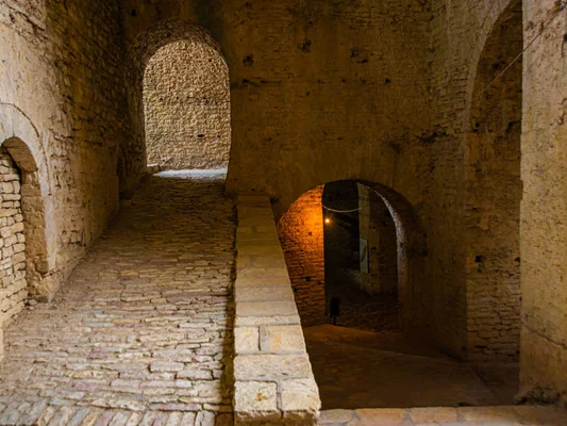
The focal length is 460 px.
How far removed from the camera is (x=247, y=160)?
797cm

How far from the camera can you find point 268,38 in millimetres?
7777

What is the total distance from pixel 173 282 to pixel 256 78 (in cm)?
405

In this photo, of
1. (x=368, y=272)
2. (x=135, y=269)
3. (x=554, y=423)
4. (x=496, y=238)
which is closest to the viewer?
(x=554, y=423)

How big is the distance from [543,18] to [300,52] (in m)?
4.12

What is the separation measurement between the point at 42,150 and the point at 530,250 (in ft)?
17.6

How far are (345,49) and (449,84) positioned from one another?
6.01 feet

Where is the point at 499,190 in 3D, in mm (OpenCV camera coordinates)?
(3330, -352, 7133)

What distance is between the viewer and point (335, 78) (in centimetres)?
794

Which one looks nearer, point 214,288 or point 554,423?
point 554,423

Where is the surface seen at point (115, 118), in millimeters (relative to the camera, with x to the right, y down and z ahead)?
(-2856, -1600, 7838)

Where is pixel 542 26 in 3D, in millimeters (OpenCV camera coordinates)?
(2519, -1819, 4509)

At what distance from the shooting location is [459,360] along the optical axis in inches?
291

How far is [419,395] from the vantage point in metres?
5.85

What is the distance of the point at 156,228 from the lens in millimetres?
6861

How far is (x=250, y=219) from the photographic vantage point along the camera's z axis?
22.4ft

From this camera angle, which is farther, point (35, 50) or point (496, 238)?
point (496, 238)

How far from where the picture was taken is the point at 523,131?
15.8 feet

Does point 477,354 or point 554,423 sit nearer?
point 554,423

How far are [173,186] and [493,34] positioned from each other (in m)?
5.84

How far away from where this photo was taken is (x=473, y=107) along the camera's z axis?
22.4ft

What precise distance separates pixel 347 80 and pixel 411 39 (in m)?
1.27

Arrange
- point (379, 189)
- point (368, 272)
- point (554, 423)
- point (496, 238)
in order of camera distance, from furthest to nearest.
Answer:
point (368, 272)
point (379, 189)
point (496, 238)
point (554, 423)
